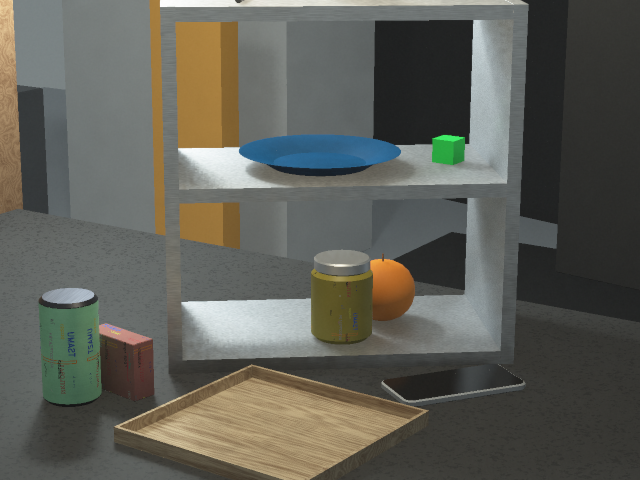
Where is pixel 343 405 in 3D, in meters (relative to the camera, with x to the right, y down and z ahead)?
(0.026, 0.186, 1.686)

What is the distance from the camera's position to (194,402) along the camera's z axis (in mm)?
1687

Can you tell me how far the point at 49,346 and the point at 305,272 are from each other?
1.977 feet

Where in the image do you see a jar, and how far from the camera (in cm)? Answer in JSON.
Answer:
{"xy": [341, 297], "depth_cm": 182.0}

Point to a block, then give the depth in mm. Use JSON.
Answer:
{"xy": [448, 149], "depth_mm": 1859}

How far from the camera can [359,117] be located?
4746 millimetres

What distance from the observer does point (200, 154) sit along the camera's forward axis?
1.914 metres

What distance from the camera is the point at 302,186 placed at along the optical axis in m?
1.747

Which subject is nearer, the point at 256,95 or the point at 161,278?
the point at 161,278

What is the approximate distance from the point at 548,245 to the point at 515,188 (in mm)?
3256

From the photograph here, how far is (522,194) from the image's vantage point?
5.330m

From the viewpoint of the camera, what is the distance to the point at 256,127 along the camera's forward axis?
4.456 m

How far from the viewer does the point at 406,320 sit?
1934 millimetres

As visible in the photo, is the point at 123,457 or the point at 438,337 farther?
the point at 438,337

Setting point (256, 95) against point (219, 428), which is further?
point (256, 95)

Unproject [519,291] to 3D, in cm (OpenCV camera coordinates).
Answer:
(40.8, 10.5, 307.0)

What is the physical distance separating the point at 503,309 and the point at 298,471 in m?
0.410

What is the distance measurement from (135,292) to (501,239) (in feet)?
1.855

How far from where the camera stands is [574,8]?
1.765 meters
